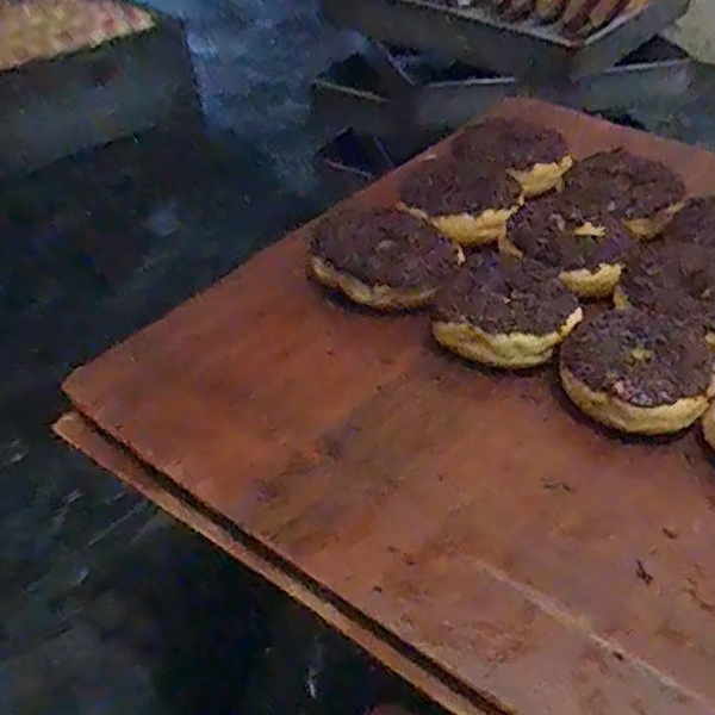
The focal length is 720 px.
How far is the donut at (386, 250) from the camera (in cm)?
51.0
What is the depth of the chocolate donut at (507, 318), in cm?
47.4
